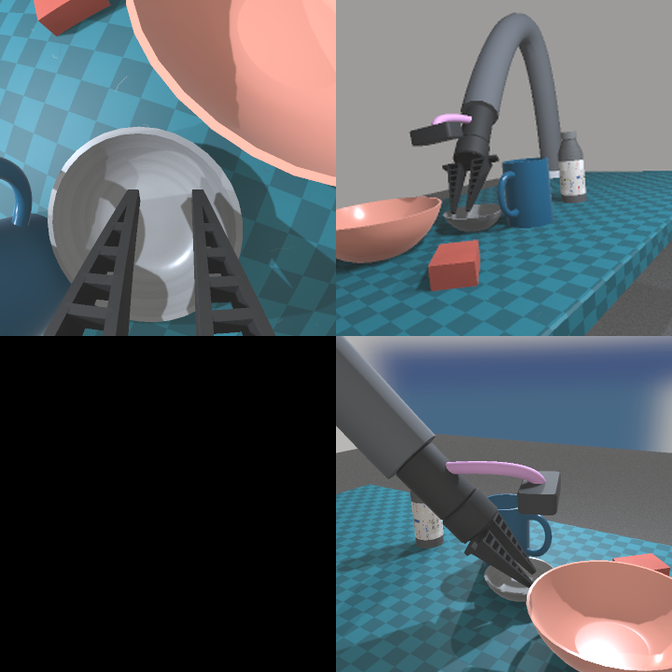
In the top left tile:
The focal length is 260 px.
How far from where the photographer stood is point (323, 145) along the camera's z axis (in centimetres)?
9.8

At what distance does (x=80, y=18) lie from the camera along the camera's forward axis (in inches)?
5.63

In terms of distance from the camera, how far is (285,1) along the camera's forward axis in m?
0.12

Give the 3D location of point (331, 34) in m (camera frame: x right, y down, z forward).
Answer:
(0.098, -0.081, 0.118)

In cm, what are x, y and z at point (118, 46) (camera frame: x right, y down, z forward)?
(-3.0, -7.3, 14.1)

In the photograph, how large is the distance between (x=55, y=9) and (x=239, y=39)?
0.363 ft

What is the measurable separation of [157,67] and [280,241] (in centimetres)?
10.8

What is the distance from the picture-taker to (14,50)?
15.4 cm

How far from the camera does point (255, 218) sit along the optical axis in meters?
0.13

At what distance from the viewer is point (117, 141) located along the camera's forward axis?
11.6cm

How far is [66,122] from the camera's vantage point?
0.14 metres

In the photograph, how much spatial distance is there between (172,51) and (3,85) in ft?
0.45

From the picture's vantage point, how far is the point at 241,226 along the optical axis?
10.4cm

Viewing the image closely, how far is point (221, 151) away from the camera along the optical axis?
0.13 m

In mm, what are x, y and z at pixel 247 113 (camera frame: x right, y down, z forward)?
(35, -24, 106)
